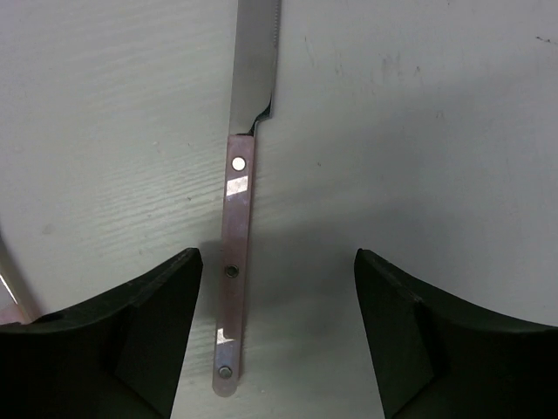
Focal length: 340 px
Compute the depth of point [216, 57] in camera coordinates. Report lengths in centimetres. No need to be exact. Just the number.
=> 15
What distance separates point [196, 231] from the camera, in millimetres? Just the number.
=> 154
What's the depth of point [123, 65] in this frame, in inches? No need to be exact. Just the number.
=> 6
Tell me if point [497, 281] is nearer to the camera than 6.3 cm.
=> No
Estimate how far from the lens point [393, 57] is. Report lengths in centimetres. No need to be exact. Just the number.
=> 15
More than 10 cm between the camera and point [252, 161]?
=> Yes
